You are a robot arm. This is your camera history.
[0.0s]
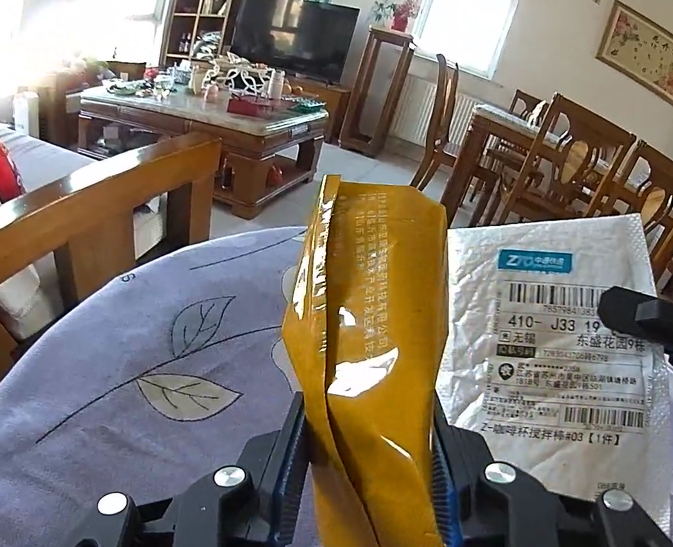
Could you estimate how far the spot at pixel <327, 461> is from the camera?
I'd estimate 0.098 m.

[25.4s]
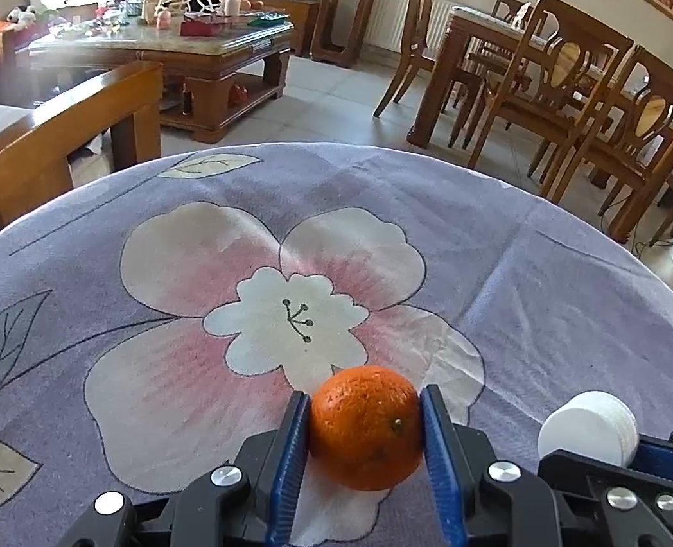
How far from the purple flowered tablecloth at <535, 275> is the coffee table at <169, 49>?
1.638 m or so.

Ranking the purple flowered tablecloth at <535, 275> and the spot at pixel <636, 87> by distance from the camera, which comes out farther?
The spot at pixel <636, 87> sits farther back.

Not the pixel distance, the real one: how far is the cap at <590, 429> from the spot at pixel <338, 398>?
It's about 0.081 m.

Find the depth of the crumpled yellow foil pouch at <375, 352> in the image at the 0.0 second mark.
It's 0.104 m away.

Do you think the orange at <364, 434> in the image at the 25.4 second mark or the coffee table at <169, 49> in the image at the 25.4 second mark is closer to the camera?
It's the orange.

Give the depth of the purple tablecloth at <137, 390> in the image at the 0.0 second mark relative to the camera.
Somewhere near 0.173 m.

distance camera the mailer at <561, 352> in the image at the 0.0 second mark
Somewhere near 0.149 m.

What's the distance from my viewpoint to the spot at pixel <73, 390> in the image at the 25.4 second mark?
Around 0.109 m.

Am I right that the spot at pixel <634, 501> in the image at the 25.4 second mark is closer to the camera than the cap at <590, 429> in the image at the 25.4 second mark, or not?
Yes

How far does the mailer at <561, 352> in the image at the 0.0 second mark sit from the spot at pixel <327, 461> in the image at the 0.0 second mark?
About 0.114 m, straight-line.

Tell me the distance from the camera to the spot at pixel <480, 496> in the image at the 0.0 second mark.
The camera is 0.069 m from the spot at pixel <480, 496> in the image at the 0.0 second mark.

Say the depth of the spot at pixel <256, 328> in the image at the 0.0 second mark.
Roughly 0.233 m.

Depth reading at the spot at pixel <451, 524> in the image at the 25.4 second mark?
The camera is 0.066 m from the spot at pixel <451, 524> in the image at the 25.4 second mark.

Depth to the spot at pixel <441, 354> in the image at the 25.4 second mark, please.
0.150 m.

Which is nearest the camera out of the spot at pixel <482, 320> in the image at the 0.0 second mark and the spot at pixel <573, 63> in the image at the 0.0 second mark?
The nearer one is the spot at pixel <482, 320> in the image at the 0.0 second mark.

